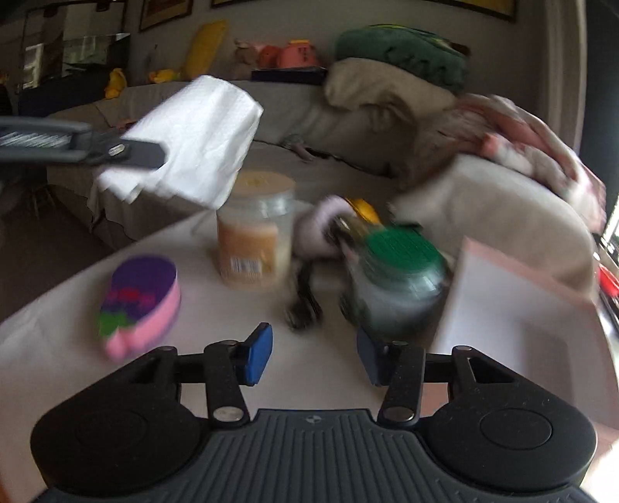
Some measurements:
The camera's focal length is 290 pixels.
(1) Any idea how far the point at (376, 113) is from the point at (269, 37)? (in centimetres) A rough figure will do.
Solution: 80 cm
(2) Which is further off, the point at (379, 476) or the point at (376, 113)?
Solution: The point at (376, 113)
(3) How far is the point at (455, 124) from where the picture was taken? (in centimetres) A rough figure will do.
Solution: 54 cm
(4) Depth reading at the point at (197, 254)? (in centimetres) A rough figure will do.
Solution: 32 cm
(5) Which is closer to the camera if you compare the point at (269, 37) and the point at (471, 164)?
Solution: The point at (471, 164)
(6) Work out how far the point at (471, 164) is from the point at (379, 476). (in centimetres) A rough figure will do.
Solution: 44 cm
